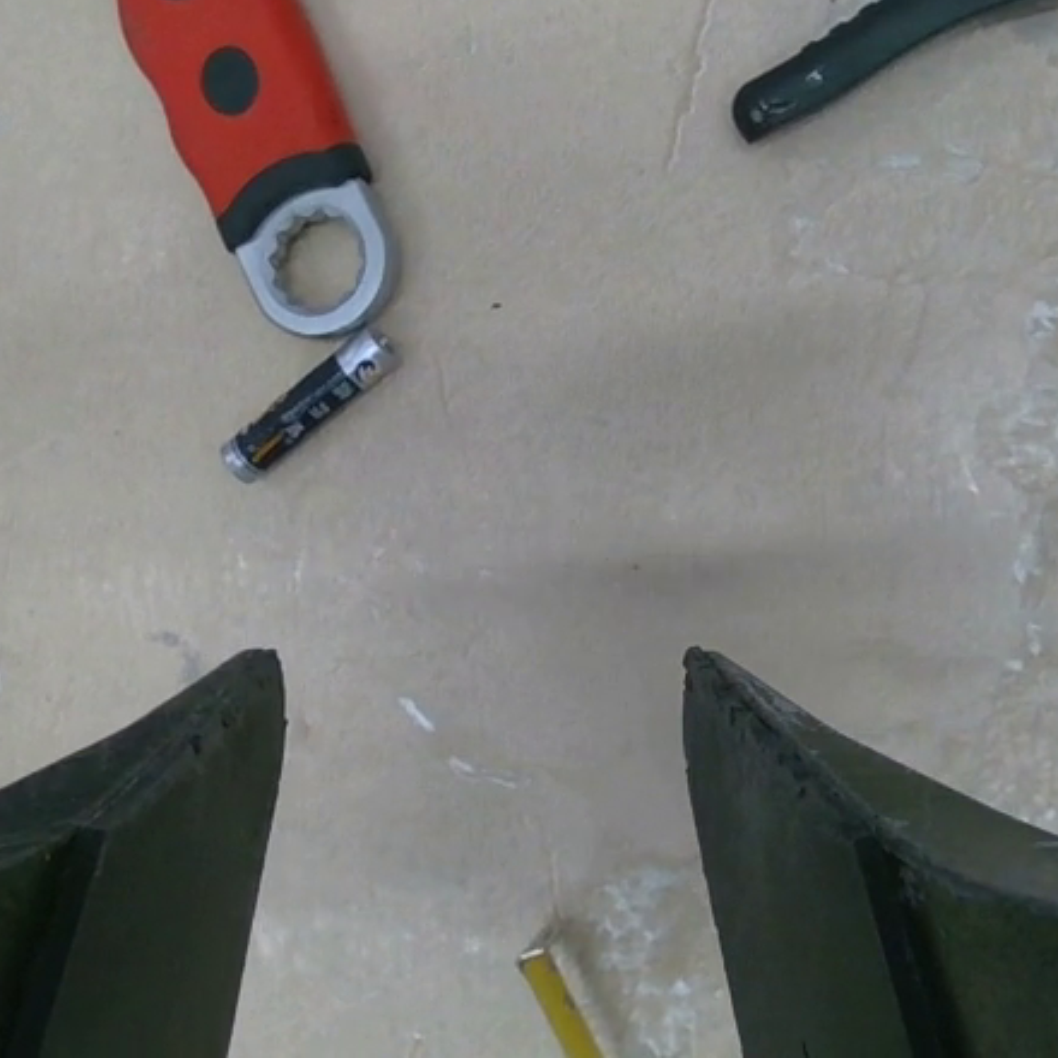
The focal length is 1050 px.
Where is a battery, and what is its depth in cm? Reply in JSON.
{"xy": [364, 361], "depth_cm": 20.9}
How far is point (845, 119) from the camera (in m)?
0.192
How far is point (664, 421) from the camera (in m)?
0.202
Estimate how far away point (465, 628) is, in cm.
21.4
